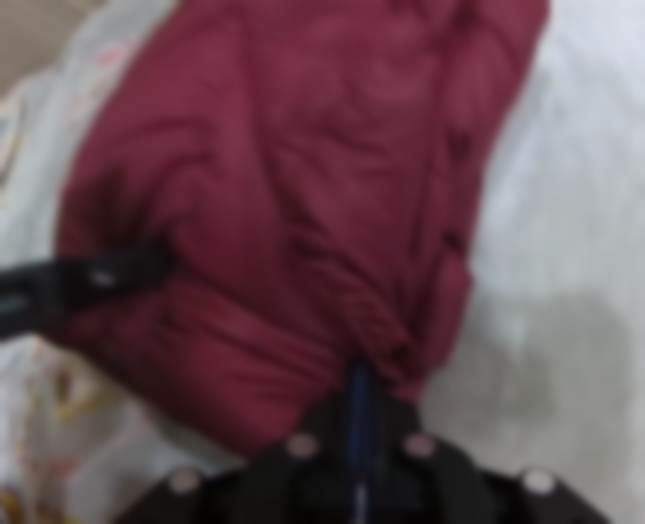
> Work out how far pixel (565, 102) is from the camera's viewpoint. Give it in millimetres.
166 mm
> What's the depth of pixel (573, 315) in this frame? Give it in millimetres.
143 mm
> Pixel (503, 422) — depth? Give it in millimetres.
142 mm
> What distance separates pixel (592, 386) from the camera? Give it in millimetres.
129 mm
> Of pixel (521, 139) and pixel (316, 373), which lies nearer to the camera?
pixel (316, 373)
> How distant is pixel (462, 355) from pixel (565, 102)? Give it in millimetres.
153 mm
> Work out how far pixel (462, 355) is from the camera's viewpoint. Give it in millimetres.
161 mm
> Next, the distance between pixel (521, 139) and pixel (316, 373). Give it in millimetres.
159 mm
